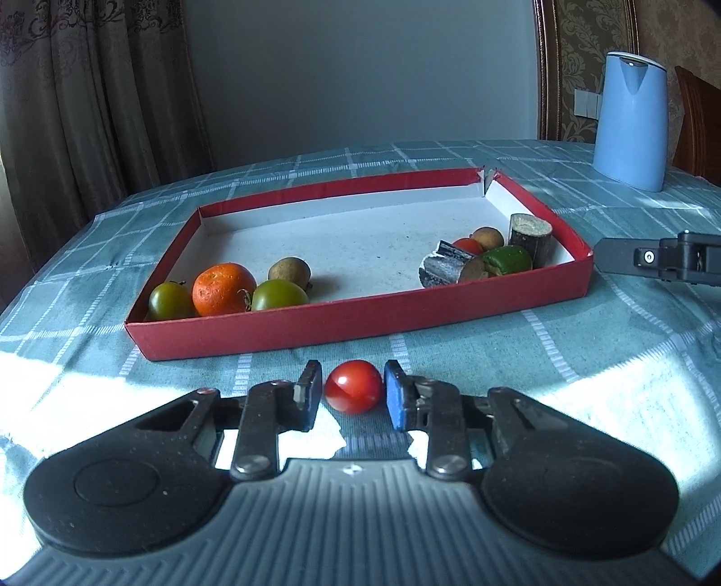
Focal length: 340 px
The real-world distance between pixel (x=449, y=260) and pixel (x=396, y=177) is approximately 0.170 m.
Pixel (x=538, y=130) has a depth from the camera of 0.859 m.
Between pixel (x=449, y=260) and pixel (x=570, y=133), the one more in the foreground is pixel (x=449, y=260).
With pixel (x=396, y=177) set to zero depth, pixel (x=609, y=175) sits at 0.088 m.
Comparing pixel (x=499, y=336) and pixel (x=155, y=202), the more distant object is pixel (x=155, y=202).
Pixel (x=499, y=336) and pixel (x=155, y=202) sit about 0.529 m from each other.
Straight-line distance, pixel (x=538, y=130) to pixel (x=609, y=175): 0.555 m.
